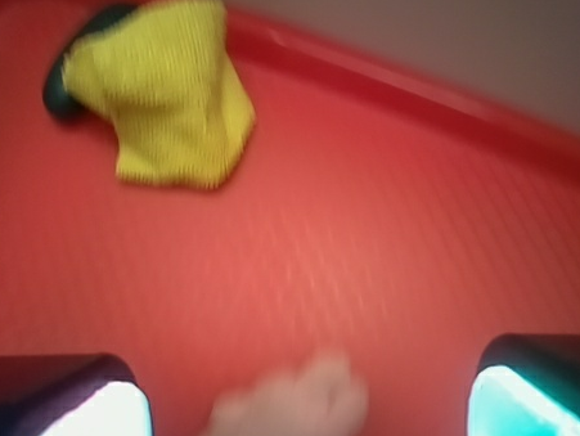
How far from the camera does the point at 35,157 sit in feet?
0.666

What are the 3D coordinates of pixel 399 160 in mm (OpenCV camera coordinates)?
(54, -29, 210)

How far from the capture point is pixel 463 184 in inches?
8.18

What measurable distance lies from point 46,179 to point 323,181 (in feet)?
0.437

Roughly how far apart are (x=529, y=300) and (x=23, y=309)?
0.231m

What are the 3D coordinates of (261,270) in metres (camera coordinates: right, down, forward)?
(-0.013, 0.024, 0.192)

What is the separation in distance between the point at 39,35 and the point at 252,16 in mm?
117

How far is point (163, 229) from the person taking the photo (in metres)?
0.195

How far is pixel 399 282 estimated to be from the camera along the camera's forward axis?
193 millimetres

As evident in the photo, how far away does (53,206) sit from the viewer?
197mm

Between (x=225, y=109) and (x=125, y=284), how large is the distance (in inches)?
3.56

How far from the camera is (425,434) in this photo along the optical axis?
0.575 feet

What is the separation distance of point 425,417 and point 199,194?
14.1 cm

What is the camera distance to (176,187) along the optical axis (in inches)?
7.90

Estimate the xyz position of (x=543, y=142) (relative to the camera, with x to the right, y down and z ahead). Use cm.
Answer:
(12.7, -3.8, 20.8)

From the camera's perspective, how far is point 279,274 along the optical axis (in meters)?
0.191

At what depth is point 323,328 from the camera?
7.30 inches

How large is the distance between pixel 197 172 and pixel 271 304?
0.219ft
